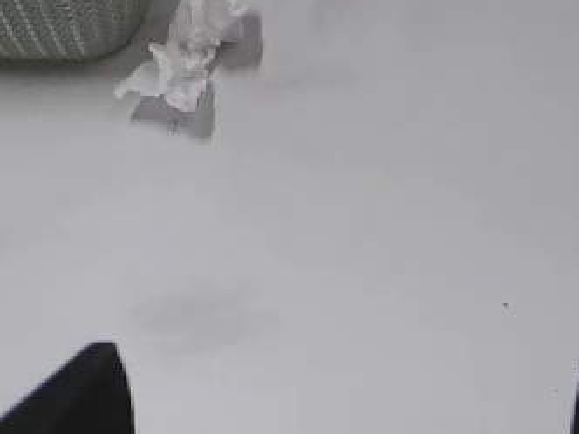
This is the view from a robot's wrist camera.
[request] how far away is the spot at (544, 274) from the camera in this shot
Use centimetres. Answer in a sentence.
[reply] From the viewpoint of this photo, the spot at (544, 274) is 37.7 centimetres away.
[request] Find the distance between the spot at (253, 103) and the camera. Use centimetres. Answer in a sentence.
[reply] From where the picture was taken, the spot at (253, 103) is about 45.7 centimetres away.
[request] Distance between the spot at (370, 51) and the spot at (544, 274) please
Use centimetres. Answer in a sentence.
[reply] A straight line from the spot at (370, 51) to the spot at (544, 274) would be 16.9 centimetres long.
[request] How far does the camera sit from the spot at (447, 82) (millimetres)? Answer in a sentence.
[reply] The distance between the lens and the spot at (447, 82) is 458 millimetres.
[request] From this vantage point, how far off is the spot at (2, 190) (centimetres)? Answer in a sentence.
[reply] The distance from the camera to the spot at (2, 190) is 43.3 centimetres.
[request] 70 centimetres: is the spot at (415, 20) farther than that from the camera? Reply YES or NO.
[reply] NO
